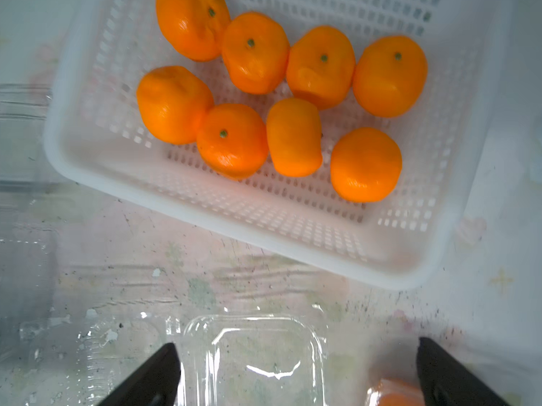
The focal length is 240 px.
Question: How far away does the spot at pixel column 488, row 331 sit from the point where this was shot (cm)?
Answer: 26.0 centimeters

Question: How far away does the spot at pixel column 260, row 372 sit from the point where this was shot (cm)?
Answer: 29.6 centimeters

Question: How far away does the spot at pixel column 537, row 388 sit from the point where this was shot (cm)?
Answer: 24.8 centimeters

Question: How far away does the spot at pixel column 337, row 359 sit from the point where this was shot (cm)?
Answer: 28.3 centimeters

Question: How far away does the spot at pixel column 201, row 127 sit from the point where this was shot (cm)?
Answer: 25.8 centimeters

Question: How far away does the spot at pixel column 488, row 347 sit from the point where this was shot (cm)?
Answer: 25.9 centimeters

